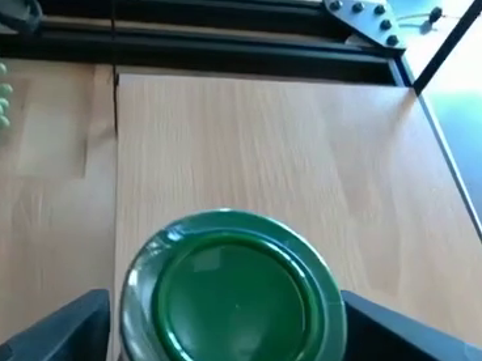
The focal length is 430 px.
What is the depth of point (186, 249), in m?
0.08
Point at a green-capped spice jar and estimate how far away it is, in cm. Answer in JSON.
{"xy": [232, 306], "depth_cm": 8.1}
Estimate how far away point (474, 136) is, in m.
1.50
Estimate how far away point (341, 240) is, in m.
0.22
